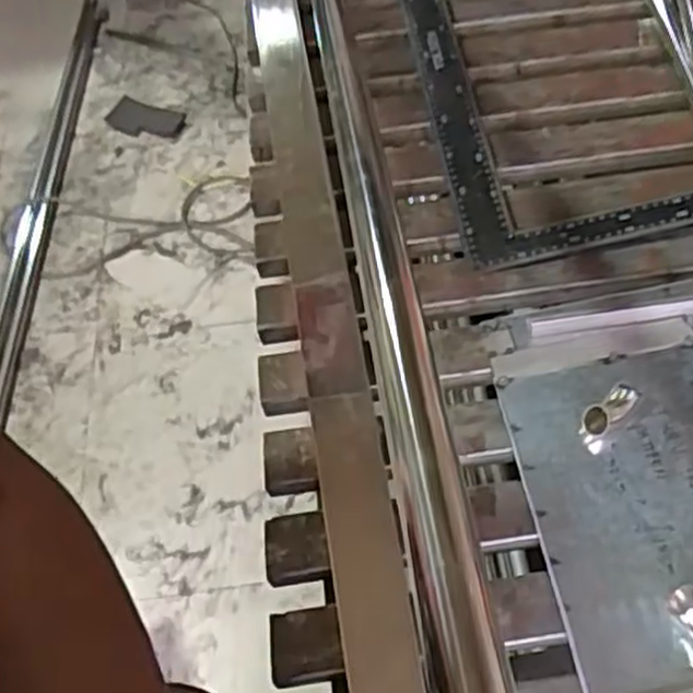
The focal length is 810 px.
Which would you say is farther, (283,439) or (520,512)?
(283,439)

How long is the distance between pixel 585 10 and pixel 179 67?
1.62m

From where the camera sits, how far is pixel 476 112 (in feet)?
2.74

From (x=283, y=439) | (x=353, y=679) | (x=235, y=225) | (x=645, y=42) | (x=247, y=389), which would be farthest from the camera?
(x=235, y=225)

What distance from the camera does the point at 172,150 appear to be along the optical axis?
2.17m

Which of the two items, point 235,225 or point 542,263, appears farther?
point 235,225

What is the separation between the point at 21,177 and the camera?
6.948ft

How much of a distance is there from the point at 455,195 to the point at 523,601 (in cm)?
39.2

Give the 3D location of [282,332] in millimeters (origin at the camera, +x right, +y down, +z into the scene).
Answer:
(-53, -9, 727)

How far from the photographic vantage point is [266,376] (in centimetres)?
70.6

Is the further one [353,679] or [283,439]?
[283,439]

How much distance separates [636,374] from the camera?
64.1 centimetres

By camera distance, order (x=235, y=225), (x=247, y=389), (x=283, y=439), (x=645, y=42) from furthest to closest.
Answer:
(x=235, y=225) > (x=247, y=389) > (x=645, y=42) > (x=283, y=439)

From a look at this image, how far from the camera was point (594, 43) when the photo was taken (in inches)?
34.22

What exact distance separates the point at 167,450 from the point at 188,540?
8.79 inches

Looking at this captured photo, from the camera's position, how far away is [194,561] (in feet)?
4.99

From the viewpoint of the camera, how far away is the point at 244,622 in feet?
4.77

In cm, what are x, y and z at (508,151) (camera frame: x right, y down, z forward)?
(16.3, -19.1, 81.1)

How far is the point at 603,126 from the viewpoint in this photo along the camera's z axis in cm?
79.5

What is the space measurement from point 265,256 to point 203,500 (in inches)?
36.24

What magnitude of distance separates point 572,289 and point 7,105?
6.506ft

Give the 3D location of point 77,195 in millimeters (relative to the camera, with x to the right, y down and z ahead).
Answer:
(-627, -347, 2081)

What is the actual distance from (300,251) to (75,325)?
49.23 inches
